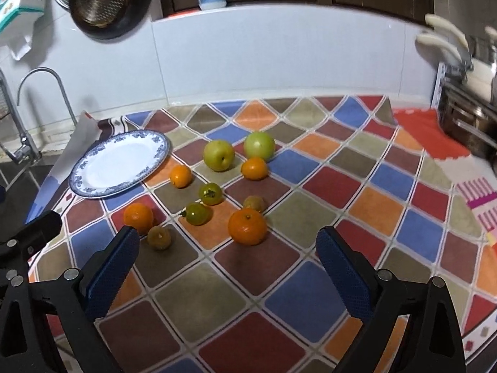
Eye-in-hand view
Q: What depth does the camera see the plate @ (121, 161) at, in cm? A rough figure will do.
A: 41 cm.
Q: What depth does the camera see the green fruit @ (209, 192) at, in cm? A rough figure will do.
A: 28 cm.
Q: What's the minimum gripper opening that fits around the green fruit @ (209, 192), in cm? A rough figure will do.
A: 3 cm.
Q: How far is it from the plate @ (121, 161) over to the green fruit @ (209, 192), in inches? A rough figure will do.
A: 9 in.
